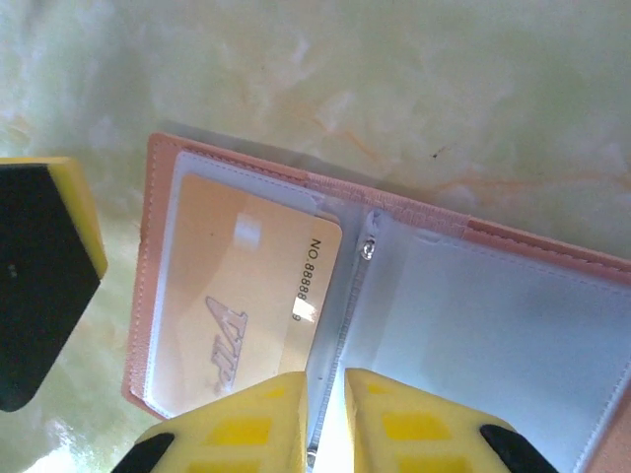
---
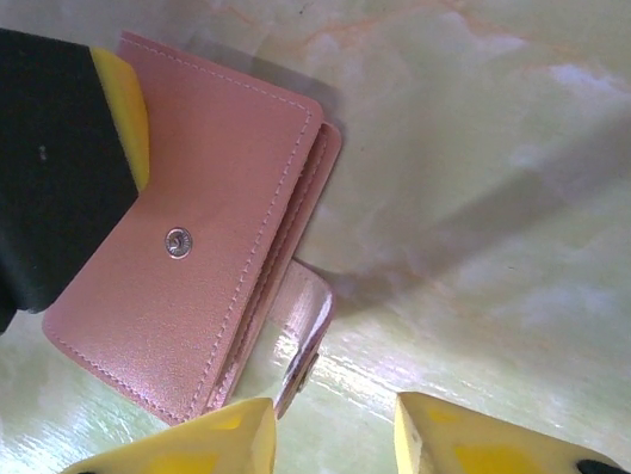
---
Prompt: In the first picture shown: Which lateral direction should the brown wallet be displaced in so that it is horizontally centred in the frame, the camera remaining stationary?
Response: left

